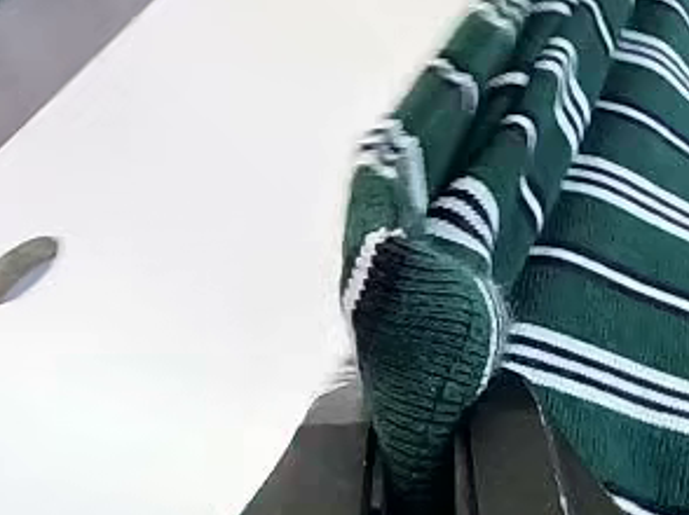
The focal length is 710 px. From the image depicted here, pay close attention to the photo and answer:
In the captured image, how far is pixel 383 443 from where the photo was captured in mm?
69

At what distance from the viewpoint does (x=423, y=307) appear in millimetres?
69

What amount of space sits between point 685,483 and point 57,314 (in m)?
0.31

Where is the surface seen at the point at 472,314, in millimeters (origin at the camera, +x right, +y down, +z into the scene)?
(13, 6, 69)

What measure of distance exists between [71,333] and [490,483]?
0.31 metres

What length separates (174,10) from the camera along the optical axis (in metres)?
0.60

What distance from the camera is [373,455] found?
68 millimetres

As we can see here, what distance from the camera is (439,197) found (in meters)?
0.09

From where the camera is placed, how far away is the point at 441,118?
9.6 centimetres

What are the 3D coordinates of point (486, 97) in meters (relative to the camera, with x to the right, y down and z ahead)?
(0.020, -0.022, 0.104)

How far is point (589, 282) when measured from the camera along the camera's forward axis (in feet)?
0.41

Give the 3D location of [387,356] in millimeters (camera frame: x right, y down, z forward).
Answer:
(4, 10, 69)

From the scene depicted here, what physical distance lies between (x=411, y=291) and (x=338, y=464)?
18mm

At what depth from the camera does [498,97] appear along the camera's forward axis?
0.347 feet

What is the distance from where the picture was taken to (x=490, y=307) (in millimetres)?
70
